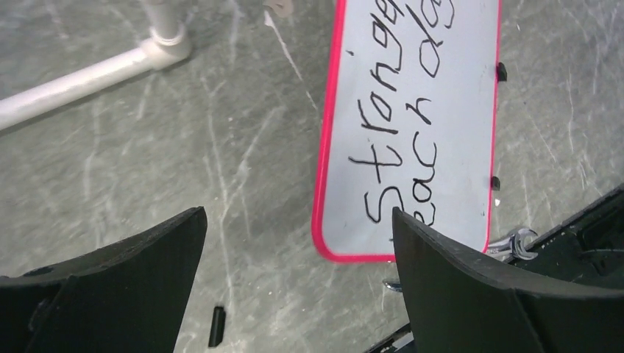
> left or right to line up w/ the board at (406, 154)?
Looks like right.
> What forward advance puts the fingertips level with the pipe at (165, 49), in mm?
Roughly 237 millimeters.
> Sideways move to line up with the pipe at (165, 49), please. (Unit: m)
That's 0.151 meters left.
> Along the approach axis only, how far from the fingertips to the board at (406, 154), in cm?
About 10.4 centimeters, forward only.
